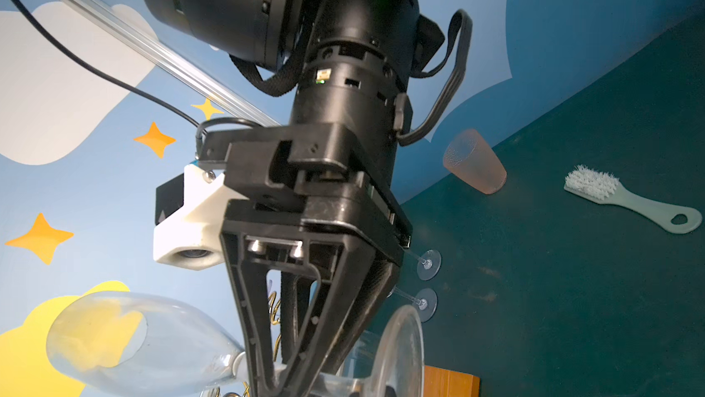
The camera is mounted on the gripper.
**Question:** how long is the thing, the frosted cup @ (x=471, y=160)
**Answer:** Roughly 0.129m.

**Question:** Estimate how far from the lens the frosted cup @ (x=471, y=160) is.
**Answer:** Roughly 0.511m.

